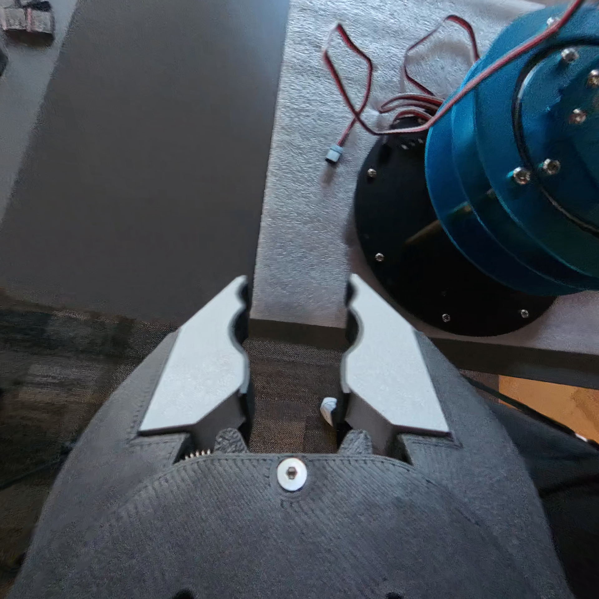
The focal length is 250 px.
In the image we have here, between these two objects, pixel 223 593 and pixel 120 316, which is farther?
pixel 120 316

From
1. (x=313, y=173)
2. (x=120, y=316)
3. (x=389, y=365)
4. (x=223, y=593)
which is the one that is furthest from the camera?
(x=313, y=173)

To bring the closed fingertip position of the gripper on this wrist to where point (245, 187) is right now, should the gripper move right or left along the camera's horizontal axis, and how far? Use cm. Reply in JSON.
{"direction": "left", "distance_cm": 3.4}

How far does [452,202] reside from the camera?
0.368 feet

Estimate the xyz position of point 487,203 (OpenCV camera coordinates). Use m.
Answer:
(0.074, -0.038, 0.099)

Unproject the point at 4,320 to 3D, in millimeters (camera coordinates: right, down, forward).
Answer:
(-1226, 89, 1043)

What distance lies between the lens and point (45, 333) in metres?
1.058

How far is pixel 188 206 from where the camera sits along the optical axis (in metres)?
0.155

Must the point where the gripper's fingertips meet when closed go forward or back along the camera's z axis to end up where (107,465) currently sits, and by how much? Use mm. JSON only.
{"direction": "back", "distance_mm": 97}

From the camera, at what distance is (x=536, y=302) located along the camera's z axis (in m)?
0.168

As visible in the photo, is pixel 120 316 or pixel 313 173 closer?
pixel 120 316

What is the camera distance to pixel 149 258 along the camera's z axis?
149mm

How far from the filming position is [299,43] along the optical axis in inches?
6.97

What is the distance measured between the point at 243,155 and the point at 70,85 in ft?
0.368

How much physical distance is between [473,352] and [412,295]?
5.9cm

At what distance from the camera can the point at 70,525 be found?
4.7cm

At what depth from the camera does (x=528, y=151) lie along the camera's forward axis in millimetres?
93

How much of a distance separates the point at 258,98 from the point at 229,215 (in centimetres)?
8.6

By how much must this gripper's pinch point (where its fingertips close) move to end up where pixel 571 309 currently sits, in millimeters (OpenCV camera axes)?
(196, 21, 28)

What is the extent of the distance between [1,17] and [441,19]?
299mm

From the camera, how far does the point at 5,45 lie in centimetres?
15.5

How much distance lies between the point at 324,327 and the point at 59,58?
0.236 m

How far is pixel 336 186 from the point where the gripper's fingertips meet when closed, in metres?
0.067

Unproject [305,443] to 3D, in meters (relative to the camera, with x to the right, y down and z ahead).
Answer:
(0.028, 0.653, 1.142)

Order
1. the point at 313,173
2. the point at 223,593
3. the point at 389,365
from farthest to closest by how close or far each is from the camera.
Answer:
1. the point at 313,173
2. the point at 389,365
3. the point at 223,593

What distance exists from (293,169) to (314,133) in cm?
3.1

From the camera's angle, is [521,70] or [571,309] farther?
[571,309]
